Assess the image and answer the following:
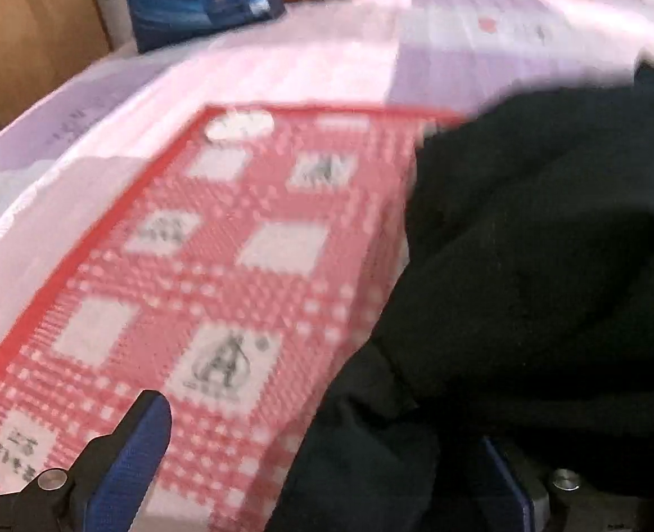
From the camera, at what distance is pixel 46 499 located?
4.4 cm

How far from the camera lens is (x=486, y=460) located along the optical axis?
7.7 cm

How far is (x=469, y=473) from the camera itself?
3.22 inches

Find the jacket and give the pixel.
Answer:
[576,263]

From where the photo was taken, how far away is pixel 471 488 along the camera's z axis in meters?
0.079

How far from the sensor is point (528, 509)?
0.179 feet
